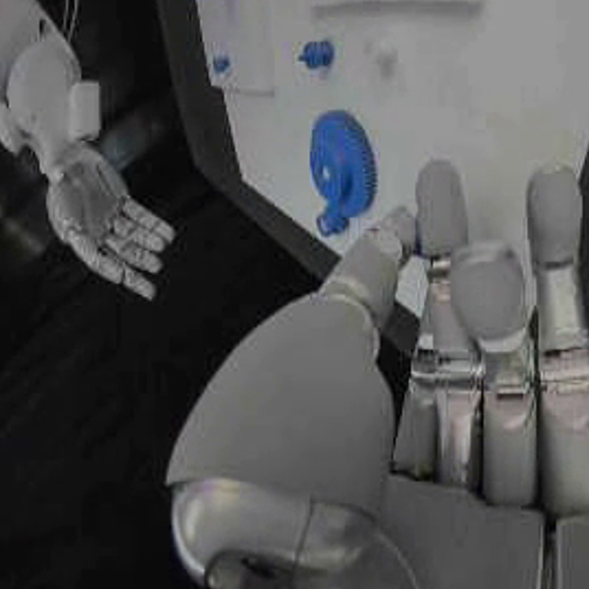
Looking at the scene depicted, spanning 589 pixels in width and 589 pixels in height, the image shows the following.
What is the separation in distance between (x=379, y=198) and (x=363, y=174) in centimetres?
2.0

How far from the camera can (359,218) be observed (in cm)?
21.3

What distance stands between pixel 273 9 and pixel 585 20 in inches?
8.03

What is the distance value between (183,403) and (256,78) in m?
0.64

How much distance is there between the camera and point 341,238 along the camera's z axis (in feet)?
0.80

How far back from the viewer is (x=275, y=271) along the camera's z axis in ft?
2.96

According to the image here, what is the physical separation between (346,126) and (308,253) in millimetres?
160

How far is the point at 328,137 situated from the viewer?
0.19 metres

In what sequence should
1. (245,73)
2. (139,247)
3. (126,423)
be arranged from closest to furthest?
(245,73) < (139,247) < (126,423)

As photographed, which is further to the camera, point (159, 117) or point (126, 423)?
point (159, 117)

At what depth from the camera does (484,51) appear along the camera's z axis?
0.296 feet

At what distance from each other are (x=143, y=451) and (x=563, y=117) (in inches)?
33.05

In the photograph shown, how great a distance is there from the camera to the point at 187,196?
1.22 m

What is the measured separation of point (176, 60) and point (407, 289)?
54.7 cm

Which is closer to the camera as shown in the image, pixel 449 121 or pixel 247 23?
pixel 449 121

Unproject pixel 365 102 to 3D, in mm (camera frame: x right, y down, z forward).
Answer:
(37, -92, 161)

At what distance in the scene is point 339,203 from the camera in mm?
198

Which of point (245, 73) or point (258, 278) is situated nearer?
point (245, 73)

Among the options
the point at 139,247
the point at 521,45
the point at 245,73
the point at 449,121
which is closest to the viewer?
the point at 521,45

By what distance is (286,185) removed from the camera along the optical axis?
29.6 centimetres

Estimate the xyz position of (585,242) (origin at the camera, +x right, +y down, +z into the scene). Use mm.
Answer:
(119, -20, 83)

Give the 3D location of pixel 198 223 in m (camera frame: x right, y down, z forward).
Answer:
(-0.393, -0.227, 1.206)

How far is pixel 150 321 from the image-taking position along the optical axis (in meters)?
0.93
